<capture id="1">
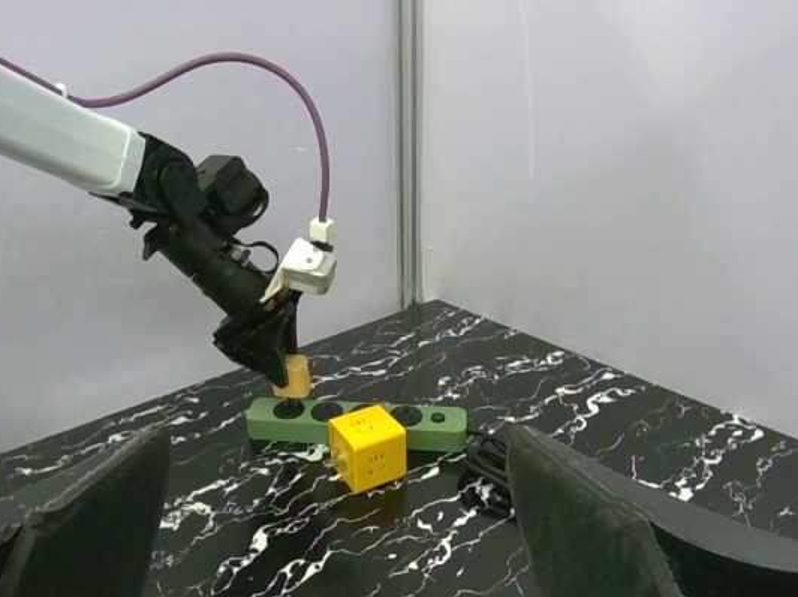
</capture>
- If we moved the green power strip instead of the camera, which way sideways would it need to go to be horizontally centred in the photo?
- Right.
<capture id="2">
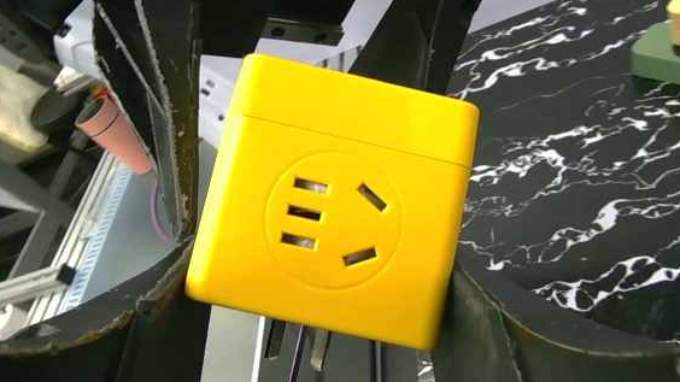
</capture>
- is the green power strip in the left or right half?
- Right.
